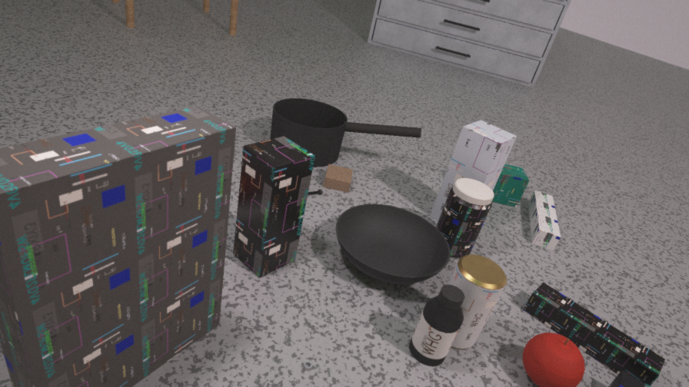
Find the depth of the bottle at pixel (437, 326).
Answer:
54.7 cm
Please identify which of the spot at pixel (513, 179) and the jar at pixel (464, 215) is nearest the camera.
Answer:
The jar at pixel (464, 215)
Give the depth of the box at pixel (544, 220) relative to the camera.
Answer:
91.2 cm
How far does the camera sit from the spot at pixel (14, 84)?
Answer:
102.9 cm
Camera distance of the spot at pixel (260, 153)?
Answer:
58.1 cm
Seen from the camera, which is farther off, the spot at pixel (245, 92) or the spot at pixel (505, 347)?
Answer:
The spot at pixel (245, 92)
From the camera, how far is the spot at pixel (51, 18)?
Answer:
150.9 cm
What's the z-distance of the spot at pixel (625, 203) from the camera?
Answer:
116.8 cm
